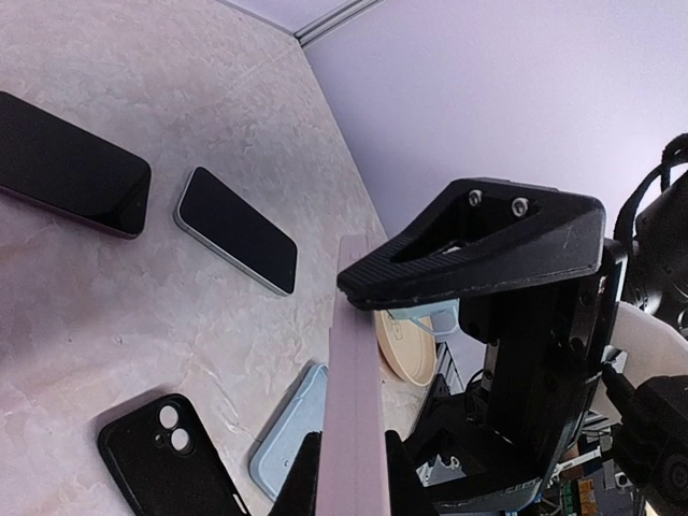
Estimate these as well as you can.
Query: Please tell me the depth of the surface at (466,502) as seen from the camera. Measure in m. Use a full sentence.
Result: Measured from the camera, the surface at (466,502) is 0.123 m away.
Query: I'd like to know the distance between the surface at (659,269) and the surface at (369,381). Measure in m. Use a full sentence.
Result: Going straight from the surface at (659,269) to the surface at (369,381) covers 0.168 m.
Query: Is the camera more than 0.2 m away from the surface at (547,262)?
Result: no
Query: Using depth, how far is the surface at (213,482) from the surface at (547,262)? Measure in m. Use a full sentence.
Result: The distance of the surface at (213,482) from the surface at (547,262) is about 0.252 m.
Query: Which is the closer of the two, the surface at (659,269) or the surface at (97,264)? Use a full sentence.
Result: Looking at the surface at (659,269) and the surface at (97,264), the camera sits closer to the surface at (659,269).
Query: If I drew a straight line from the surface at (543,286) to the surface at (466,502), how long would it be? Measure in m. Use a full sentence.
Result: distance from the surface at (543,286) to the surface at (466,502) is roughly 0.090 m
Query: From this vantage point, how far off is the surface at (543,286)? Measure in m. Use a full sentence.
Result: Relative to the camera, the surface at (543,286) sits at a depth of 0.132 m.
